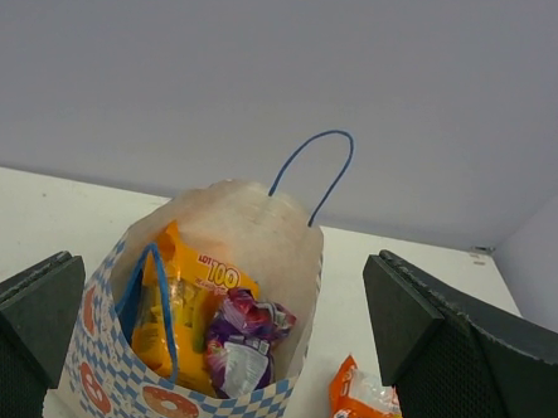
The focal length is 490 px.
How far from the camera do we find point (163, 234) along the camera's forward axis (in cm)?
56.5

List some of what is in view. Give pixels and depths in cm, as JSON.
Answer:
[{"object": "purple packet", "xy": [244, 335], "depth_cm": 51.4}, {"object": "yellow-orange bag", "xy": [178, 309], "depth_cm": 51.5}]

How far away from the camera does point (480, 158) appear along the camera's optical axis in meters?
0.894

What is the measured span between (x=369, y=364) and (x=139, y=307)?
0.388m

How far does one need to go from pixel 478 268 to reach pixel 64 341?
1021mm

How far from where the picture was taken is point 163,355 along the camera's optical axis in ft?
1.587

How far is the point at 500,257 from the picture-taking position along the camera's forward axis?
1.114 m

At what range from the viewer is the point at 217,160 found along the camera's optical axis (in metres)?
0.805

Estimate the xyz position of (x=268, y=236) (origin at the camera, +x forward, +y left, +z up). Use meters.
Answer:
(0.646, 0.014, -0.035)

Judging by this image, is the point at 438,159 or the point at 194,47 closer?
the point at 194,47

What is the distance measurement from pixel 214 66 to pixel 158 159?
0.191 metres

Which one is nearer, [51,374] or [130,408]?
[51,374]

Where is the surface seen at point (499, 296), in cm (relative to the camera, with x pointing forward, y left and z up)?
(100.8, -43.9, -17.5)

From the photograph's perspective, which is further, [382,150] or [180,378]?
[382,150]

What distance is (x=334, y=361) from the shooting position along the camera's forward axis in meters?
0.743

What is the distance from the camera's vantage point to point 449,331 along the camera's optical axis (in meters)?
0.090

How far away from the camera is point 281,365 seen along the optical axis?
54.2 centimetres

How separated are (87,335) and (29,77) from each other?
41.1 cm
